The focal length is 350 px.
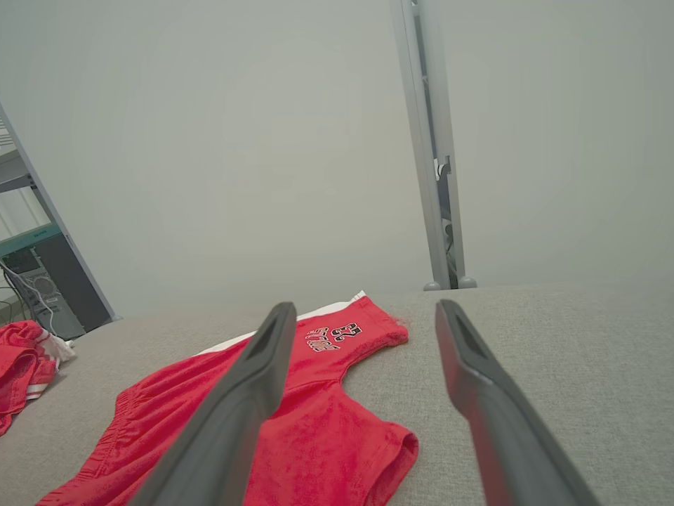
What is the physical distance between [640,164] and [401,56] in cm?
45.6

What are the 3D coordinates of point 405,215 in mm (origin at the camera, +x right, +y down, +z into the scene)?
(142, -77, 713)

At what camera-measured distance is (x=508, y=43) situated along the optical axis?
54.8cm

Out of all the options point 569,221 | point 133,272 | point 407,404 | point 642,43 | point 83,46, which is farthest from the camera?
point 133,272

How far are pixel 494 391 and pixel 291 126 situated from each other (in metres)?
0.701

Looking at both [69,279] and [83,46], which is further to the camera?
[69,279]

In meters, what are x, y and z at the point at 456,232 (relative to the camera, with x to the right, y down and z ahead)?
(0.249, -0.043, 0.714)

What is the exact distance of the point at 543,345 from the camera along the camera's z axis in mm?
305

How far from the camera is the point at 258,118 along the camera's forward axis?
712mm

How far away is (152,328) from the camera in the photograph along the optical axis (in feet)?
1.857

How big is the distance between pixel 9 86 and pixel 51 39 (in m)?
0.184

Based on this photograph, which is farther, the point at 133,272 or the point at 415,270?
the point at 133,272

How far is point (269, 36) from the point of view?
64.4 centimetres

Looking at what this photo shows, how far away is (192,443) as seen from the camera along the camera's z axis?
66 millimetres

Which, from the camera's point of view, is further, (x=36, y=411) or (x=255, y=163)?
(x=255, y=163)

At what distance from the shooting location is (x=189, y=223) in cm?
85.6

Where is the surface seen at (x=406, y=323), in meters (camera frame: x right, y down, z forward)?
(0.079, 0.080, 0.391)

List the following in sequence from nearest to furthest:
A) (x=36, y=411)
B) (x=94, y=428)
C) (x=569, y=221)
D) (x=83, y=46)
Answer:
1. (x=94, y=428)
2. (x=36, y=411)
3. (x=569, y=221)
4. (x=83, y=46)

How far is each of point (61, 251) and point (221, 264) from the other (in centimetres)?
86.6

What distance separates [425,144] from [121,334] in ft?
2.039

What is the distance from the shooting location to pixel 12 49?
77.4 centimetres

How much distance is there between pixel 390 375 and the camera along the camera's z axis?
1.029ft

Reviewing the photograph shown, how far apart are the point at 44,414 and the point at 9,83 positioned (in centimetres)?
82.1
